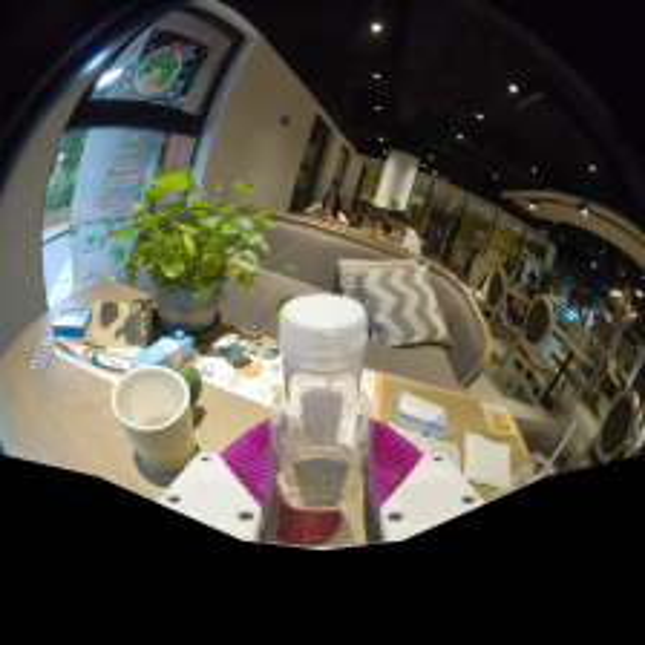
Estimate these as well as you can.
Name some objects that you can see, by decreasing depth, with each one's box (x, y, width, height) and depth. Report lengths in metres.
white cylindrical lamp: [374, 150, 46, 60]; 4.190 m
wooden chair: [478, 268, 29, 54]; 2.266 m
gray sofa: [222, 213, 270, 179]; 1.319 m
gray chevron pillow: [357, 265, 92, 81]; 1.078 m
blue and white box: [394, 392, 52, 49]; 0.375 m
brown paper bag: [84, 299, 69, 49]; 0.344 m
blue and white box: [132, 331, 61, 38]; 0.328 m
white napkin: [464, 432, 49, 55]; 0.322 m
green potted plant: [109, 170, 165, 164]; 0.305 m
white mug: [112, 366, 87, 106]; 0.227 m

